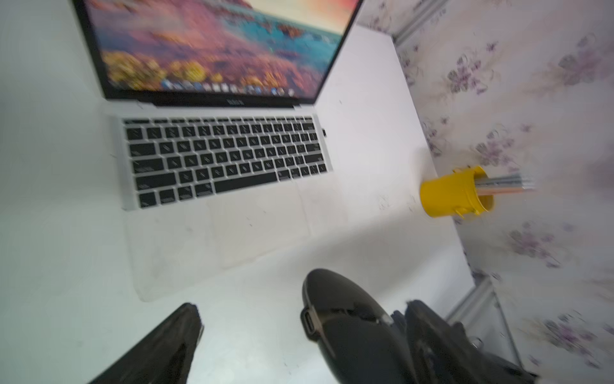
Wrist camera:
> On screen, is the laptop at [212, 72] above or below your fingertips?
above
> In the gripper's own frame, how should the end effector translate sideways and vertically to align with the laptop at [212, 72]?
left 0.113 meters, up 0.088 meters
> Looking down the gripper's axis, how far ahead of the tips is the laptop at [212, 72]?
roughly 0.239 meters
